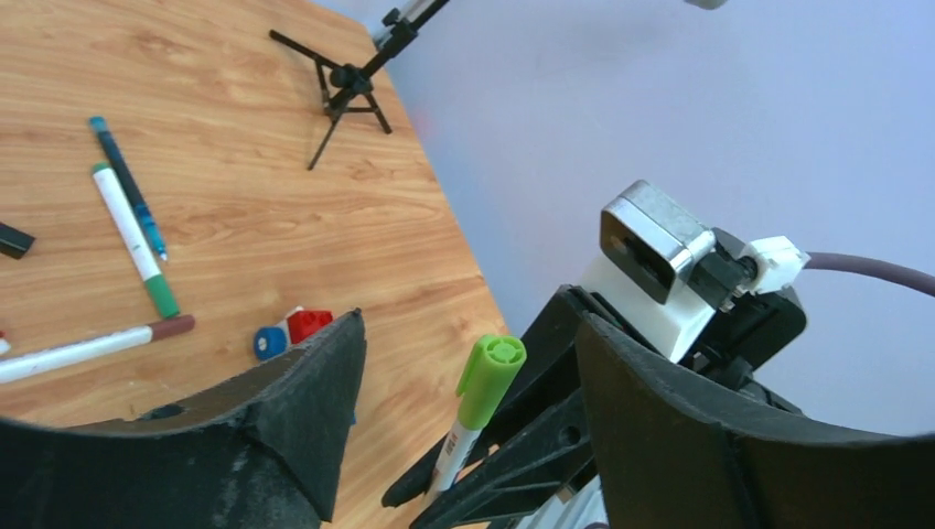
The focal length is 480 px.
Is the blue cap at [270, 342] to the gripper's left or to its right? Format: JSON
Answer:
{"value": "left"}
The blue pen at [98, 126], relative to the gripper: left side or right side? Format: JSON
Answer:
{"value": "left"}
The blue cap at [270, 342]: still ahead of the fingertips after they advance 2 inches in the direction they face? Format: JSON
Answer:
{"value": true}
From the fingertips, how far forward (along the gripper axis) is the blue pen? In inches, please. Format: JSON
Answer:
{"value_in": 8.8}
